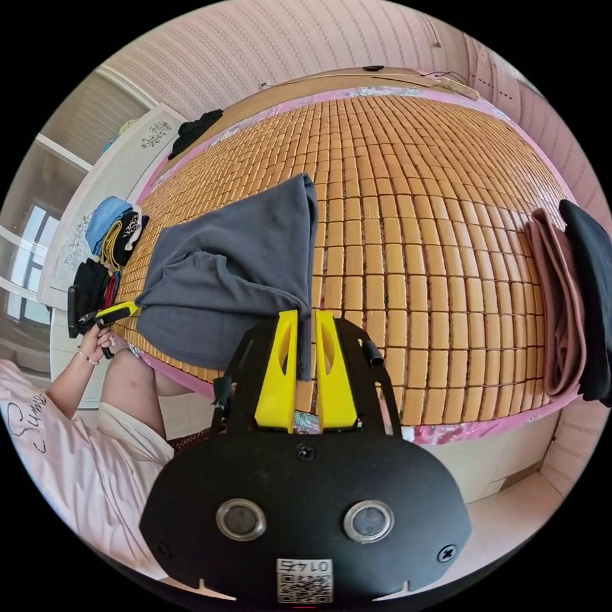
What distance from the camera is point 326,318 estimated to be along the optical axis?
109 millimetres

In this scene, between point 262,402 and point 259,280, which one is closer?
point 262,402

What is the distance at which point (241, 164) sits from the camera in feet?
1.012

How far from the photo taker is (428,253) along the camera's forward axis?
15.3cm

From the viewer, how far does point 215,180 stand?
332 millimetres

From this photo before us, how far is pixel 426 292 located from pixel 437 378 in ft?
0.265

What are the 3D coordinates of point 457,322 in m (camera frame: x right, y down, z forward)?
(0.141, 0.009, 0.134)

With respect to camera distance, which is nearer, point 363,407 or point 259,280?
point 363,407

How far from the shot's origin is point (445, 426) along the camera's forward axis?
0.404 ft

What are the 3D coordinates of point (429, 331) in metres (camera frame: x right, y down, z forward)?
(0.114, 0.017, 0.144)

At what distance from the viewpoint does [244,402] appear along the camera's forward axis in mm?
63

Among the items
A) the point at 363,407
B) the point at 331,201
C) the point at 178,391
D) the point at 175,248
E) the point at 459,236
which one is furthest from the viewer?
the point at 178,391

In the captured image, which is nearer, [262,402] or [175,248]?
[262,402]

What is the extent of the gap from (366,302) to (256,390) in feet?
0.436

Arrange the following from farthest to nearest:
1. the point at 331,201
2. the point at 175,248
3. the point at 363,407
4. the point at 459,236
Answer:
1. the point at 175,248
2. the point at 331,201
3. the point at 459,236
4. the point at 363,407

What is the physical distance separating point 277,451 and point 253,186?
0.362m

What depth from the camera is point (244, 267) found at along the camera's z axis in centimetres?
20.4

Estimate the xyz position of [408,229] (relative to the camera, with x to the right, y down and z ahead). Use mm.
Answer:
(109, -89, 163)

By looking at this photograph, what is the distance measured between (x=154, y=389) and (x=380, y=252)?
60.8 cm

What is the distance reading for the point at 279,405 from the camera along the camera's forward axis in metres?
0.063

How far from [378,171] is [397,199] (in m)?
0.061

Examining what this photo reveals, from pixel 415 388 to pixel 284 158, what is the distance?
15.97 inches

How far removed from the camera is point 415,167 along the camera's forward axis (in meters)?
0.173
